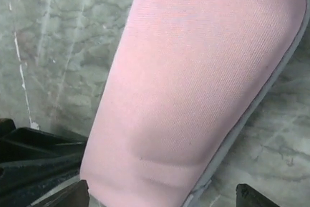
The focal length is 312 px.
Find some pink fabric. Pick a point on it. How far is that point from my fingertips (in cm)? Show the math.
Where the fingertips would meet: pixel (160, 188), depth ≈ 14.9 cm
Pink fabric: pixel (192, 100), depth ≈ 13.6 cm
Ahead = object depth - fingertip depth = 13.6 - 14.9 = -1.3 cm
Right of the fingertips ≈ 1.5 cm
Down from the fingertips ≈ -4.0 cm
Straight-line distance = √(ahead² + right² + down²) = √((-1.3)² + 1.5² + (-4.0)²) = 4.5 cm
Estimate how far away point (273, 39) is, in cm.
11.2
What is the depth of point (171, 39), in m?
0.128
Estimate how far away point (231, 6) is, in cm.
11.2
